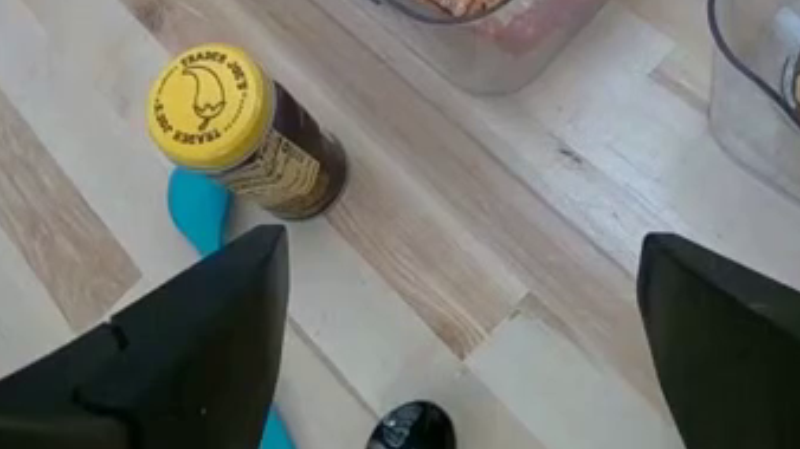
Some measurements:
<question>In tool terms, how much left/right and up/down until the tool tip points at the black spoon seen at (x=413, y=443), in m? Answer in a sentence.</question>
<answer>To aim the arm at the black spoon seen at (x=413, y=443), jog it 0.004 m left and 0.172 m down.</answer>
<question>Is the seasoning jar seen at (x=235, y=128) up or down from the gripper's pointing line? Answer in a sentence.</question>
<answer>To aim directly at the seasoning jar seen at (x=235, y=128), the end effector must shift, in its own frame, down.</answer>
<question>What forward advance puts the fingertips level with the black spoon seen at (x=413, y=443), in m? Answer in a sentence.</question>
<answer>The remaining forward travel before the fingers are even with the black spoon seen at (x=413, y=443) is 0.152 m.</answer>
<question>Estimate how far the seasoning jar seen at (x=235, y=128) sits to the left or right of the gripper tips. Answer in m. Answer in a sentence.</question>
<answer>The left-right offset of the seasoning jar seen at (x=235, y=128) with respect to the end effector is 0.070 m left.</answer>
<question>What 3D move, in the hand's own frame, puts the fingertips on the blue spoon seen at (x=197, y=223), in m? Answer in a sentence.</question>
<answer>The TCP reaches the blue spoon seen at (x=197, y=223) after a tool-frame translation of 0.109 m left, 0.120 m down and 0.245 m forward.</answer>
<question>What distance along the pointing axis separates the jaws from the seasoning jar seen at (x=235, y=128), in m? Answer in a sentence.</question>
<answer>The gripper's remaining advance to be level with the seasoning jar seen at (x=235, y=128) is 0.170 m.</answer>
